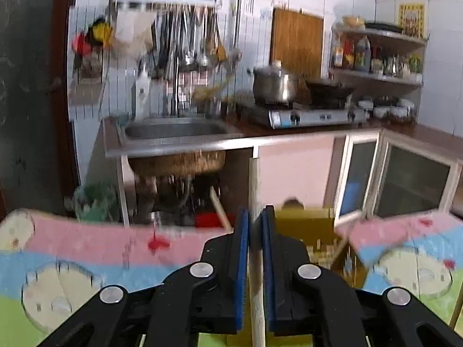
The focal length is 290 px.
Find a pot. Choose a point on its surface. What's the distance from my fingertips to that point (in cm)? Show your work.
Where the fingertips would meet: pixel (253, 219), depth ≈ 13.1 cm
Pot: pixel (276, 86), depth ≈ 142.7 cm
Ahead = object depth − fingertip depth = 142.7 − 13.1 = 129.6 cm
Right of the fingertips ≈ 11.1 cm
Down from the fingertips ≈ -32.6 cm
Straight-line distance = √(ahead² + right² + down²) = √(129.6² + 11.1² + (-32.6)²) = 134.1 cm
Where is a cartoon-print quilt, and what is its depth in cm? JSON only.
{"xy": [418, 252], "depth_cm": 47.2}
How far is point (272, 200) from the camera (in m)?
1.455
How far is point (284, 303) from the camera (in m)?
0.070
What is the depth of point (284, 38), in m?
1.791
